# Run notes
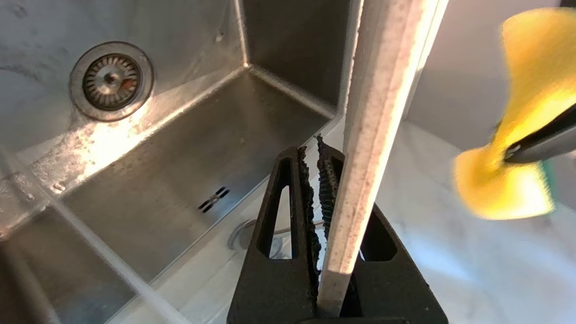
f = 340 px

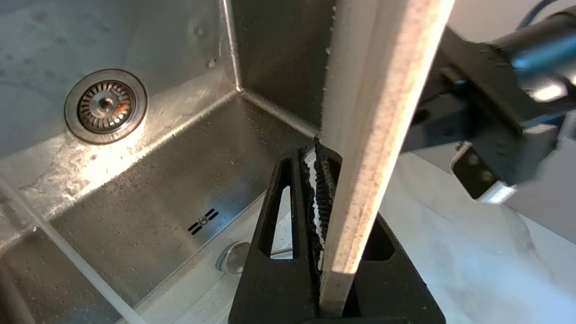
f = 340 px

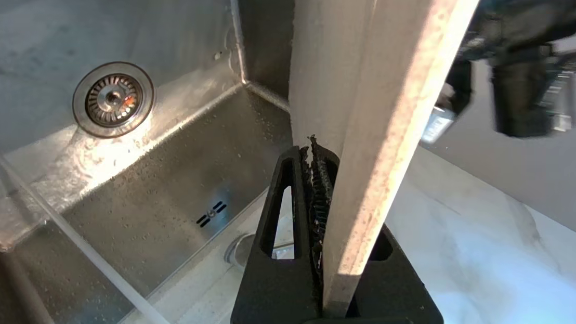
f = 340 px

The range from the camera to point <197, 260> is 0.455 m.
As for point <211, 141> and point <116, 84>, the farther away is point <211, 141>.
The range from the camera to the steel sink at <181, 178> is 0.526 m.
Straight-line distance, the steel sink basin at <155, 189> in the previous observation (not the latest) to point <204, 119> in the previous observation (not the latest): 0.160 m.
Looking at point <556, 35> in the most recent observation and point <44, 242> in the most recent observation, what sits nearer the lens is point <556, 35> in the most recent observation.
